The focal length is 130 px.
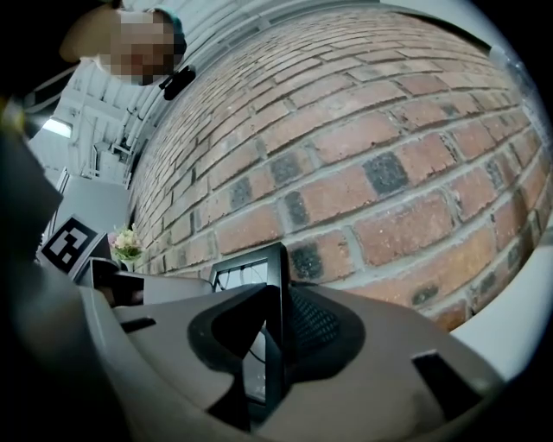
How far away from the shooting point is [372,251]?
10.4 centimetres

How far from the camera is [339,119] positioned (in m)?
0.136

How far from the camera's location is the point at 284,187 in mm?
156

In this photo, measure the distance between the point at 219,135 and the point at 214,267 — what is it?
0.872ft

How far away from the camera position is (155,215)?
1.216 feet

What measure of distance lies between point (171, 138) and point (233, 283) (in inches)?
28.36

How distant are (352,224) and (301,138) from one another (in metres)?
0.127

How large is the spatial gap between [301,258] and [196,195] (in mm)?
241

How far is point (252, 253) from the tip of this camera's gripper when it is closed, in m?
0.040

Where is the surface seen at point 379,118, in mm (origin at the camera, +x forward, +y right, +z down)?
(112, 128, -123)

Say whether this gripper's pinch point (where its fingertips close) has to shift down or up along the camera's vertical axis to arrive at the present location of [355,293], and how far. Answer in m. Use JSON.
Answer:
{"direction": "down", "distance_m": 0.020}

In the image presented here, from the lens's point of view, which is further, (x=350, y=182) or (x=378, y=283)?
(x=350, y=182)

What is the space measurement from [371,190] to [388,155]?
0.047 metres

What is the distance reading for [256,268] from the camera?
0.428 feet

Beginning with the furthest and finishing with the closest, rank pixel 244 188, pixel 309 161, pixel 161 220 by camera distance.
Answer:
pixel 161 220
pixel 244 188
pixel 309 161

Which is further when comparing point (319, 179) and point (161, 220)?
point (161, 220)

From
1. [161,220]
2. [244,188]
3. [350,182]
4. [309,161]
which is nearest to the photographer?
[350,182]

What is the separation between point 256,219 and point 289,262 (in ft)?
0.227

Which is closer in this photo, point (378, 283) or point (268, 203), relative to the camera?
point (378, 283)

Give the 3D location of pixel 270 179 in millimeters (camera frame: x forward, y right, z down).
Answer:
(167, -9, -50)

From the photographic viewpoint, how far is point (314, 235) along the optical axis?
132mm

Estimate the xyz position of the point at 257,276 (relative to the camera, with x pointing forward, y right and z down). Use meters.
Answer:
(0.126, -0.020, 0.061)

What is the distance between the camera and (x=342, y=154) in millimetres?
130

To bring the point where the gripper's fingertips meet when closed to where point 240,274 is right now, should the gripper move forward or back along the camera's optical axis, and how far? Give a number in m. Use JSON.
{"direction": "forward", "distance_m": 0.031}

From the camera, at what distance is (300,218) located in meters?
0.142

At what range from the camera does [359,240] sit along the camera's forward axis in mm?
112

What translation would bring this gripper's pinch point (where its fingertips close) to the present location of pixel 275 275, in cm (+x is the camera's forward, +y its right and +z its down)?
(0.9, 0.5, 0.1)
